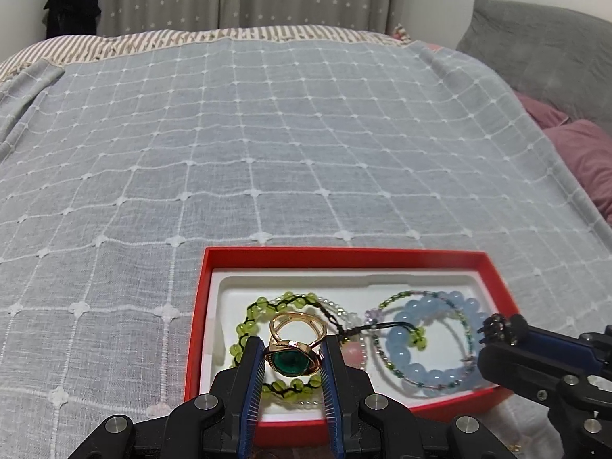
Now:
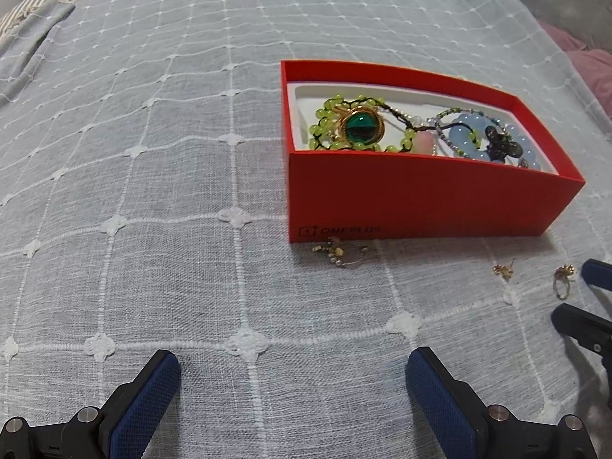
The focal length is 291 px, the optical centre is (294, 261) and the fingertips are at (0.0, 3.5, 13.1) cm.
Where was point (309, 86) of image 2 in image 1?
[236, 277]
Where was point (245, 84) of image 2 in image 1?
[192, 230]
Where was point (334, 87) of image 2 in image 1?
[264, 278]
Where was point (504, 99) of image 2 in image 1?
[469, 258]
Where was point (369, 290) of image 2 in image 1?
out of view
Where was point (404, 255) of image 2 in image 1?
out of view
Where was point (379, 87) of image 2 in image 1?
[316, 273]
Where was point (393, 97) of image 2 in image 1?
[331, 283]
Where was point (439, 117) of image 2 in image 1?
[381, 308]
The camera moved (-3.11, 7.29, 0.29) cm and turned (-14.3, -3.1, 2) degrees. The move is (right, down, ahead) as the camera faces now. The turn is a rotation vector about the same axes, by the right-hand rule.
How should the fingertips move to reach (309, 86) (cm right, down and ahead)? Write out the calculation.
Same point in image 1: (236, 277)
Lens distortion: too large to triangulate
Depth by eye ~ 14.4 cm
Right of the camera ~ 0.9 cm
Down from the camera ~ -10.0 cm
Offset = (right, down, depth) - fingertips = (0.9, -10.0, 14.4) - (0.0, 3.5, 13.1) = (0.9, -13.5, 1.3) cm
If I closed now, would that point be between the fingertips? no
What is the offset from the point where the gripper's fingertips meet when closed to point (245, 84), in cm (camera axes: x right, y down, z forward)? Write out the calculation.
Same point in image 1: (192, 230)
Lens distortion: too large to triangulate
Depth by eye ~ 21.4 cm
Right of the camera ~ -4.2 cm
Down from the camera ~ -15.3 cm
Offset = (right, down, depth) - fingertips = (-4.2, -15.3, 21.4) - (0.0, 3.5, 13.1) = (-4.2, -18.8, 8.3) cm
If I closed now, would that point be between the fingertips? no
